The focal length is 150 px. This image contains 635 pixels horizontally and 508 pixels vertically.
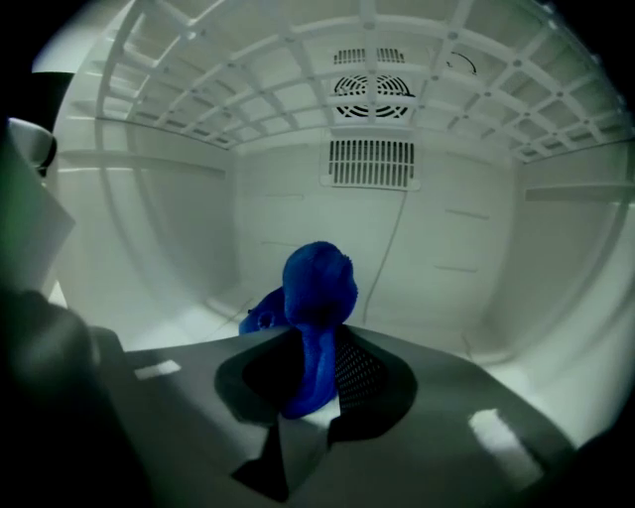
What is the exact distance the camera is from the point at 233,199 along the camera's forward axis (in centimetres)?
18.3

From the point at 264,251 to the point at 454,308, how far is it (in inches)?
9.73

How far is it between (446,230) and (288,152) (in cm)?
19.6

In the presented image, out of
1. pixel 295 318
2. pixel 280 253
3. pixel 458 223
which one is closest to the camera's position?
pixel 295 318

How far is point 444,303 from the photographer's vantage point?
13.8 centimetres

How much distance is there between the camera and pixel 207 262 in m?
0.16

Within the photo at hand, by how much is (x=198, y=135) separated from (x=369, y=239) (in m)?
0.22

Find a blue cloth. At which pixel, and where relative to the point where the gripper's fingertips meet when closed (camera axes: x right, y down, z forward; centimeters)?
(317, 287), offset (0.6, -3.2, -2.4)

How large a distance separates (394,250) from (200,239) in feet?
0.71

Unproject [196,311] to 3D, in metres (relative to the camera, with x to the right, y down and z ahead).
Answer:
(-0.146, 0.073, 0.141)

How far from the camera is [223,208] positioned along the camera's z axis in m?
0.17

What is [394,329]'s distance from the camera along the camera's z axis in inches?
6.22

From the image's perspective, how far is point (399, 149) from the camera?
0.13 m

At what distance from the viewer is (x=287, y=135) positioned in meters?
0.15

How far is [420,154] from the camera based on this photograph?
4.72 inches

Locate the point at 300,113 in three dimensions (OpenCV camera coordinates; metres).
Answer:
(-0.023, -0.158, 0.138)

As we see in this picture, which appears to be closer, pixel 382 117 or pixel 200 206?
pixel 382 117

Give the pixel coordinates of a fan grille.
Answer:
[368,92]

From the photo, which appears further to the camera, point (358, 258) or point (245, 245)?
point (245, 245)
